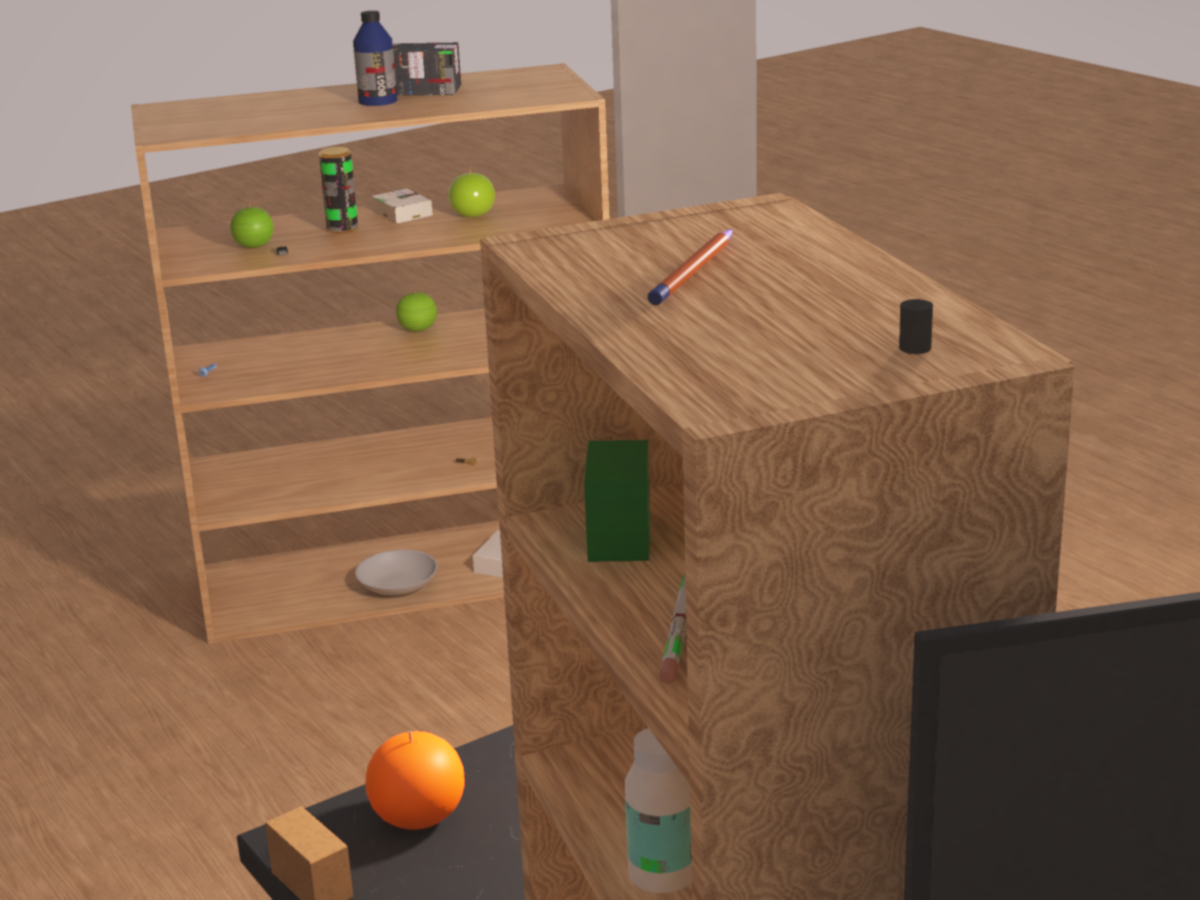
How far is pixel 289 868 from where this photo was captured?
1439mm

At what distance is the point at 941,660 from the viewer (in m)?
0.785

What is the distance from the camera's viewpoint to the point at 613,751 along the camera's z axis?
1.261 meters

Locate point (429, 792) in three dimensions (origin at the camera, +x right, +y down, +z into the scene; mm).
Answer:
(-138, 277, 1480)

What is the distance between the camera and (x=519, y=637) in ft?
4.009

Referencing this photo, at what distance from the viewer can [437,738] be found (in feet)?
4.974

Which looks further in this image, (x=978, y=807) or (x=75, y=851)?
(x=75, y=851)

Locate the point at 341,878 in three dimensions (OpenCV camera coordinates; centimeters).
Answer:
(-20.2, 33.4, 142.6)

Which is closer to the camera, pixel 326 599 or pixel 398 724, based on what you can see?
pixel 398 724

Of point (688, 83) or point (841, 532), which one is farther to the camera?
point (688, 83)

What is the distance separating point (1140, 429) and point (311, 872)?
2723 mm

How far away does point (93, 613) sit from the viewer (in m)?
3.217

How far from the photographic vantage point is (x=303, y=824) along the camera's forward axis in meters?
1.446

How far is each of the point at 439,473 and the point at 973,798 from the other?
238.7 cm

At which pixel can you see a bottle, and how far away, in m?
[657,819], 1.097 m

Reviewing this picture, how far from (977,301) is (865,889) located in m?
3.617

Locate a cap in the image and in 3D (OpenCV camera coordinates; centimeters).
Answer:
(915, 326), at (15.8, -6.2, 91.6)

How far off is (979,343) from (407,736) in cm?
73.8

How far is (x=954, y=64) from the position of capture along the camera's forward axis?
22.048 feet
